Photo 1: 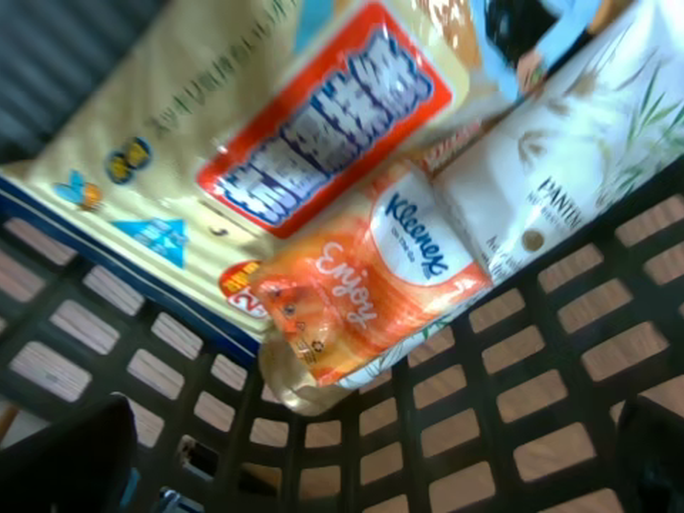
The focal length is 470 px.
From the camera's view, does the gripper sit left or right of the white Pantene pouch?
Left.
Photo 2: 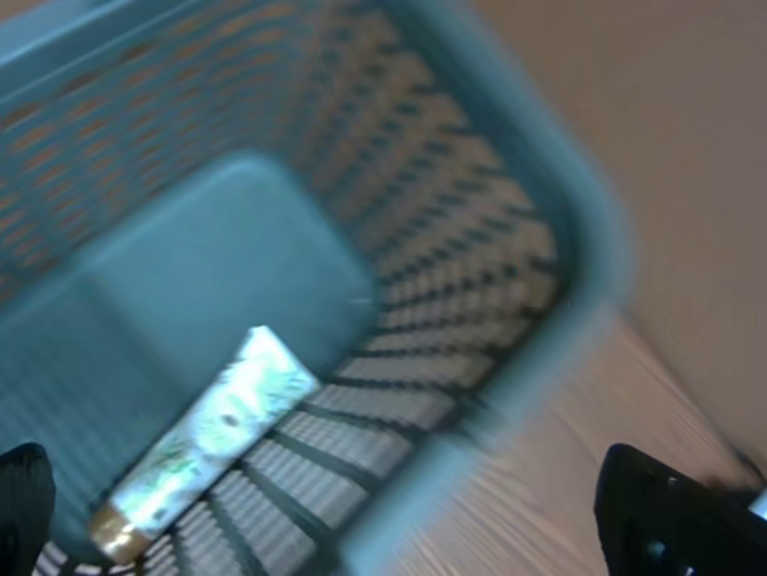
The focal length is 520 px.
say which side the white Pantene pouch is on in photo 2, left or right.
Left.
